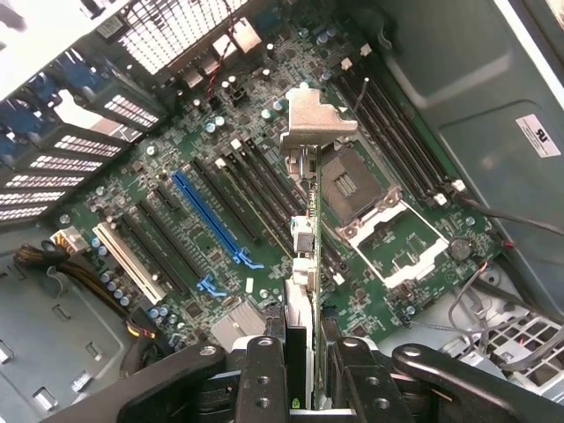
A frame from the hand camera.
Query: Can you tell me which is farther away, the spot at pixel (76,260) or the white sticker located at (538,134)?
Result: The spot at pixel (76,260).
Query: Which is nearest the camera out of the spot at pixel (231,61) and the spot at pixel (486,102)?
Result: The spot at pixel (486,102).
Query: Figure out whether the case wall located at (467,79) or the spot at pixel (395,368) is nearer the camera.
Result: The spot at pixel (395,368).
